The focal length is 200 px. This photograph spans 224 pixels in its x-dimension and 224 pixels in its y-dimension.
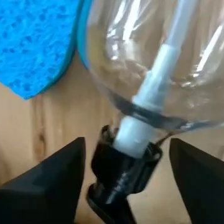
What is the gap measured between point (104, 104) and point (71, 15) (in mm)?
55

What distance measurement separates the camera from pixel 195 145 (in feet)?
0.430

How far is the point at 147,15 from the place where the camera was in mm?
105

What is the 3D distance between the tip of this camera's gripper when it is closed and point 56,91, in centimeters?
6.2

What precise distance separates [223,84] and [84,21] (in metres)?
0.083

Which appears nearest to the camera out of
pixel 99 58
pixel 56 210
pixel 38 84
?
pixel 56 210

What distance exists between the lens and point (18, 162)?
0.154m

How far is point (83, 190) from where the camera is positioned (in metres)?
0.154

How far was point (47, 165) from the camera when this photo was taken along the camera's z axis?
0.235 ft

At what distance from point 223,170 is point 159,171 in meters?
0.073

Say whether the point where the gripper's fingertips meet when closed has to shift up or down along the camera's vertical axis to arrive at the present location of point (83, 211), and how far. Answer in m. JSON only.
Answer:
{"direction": "down", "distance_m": 0.059}

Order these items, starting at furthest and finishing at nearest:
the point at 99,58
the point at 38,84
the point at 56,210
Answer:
1. the point at 38,84
2. the point at 99,58
3. the point at 56,210

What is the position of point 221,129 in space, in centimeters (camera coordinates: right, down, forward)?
(6.9, 1.1, 12.5)

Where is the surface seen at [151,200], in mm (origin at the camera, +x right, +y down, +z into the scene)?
(29, 65, 148)

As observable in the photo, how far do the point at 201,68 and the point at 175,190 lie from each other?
0.283 feet

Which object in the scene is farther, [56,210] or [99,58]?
[99,58]

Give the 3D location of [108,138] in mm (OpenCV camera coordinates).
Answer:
(-1, 11, 84)

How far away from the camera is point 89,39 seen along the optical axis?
9.5cm

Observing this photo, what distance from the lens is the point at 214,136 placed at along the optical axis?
0.127 m

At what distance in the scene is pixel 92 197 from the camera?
3.33 inches

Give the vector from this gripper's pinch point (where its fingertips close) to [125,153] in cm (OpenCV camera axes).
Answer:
(-0.5, -0.4, -3.1)

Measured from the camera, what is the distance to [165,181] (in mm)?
142

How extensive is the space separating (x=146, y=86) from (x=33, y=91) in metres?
0.071

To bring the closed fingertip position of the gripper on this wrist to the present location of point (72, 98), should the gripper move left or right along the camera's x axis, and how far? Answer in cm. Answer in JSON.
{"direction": "left", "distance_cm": 3.6}

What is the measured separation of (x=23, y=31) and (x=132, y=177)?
93 millimetres

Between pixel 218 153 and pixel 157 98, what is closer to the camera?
pixel 157 98

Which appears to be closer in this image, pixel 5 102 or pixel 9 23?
pixel 9 23
